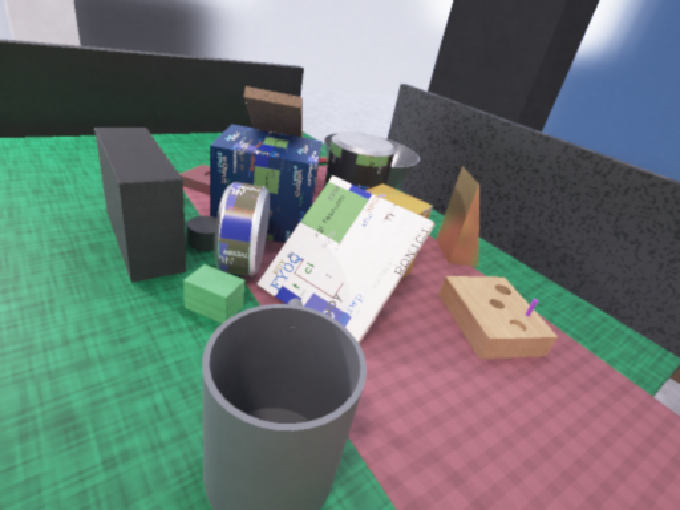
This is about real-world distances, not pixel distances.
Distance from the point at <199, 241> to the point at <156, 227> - 7 centimetres
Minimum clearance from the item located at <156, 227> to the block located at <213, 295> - 3 centimetres
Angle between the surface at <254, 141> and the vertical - 90 deg
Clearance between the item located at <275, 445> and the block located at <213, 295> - 6 centimetres
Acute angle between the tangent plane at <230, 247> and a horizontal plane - 83 deg
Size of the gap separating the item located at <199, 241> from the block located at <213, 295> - 6 centimetres
